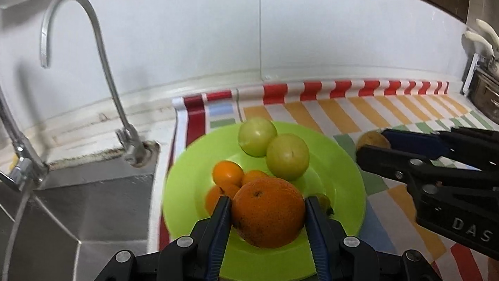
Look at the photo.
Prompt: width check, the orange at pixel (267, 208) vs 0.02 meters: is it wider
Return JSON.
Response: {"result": true}

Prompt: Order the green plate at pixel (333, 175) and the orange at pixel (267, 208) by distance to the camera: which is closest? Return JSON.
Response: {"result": "orange"}

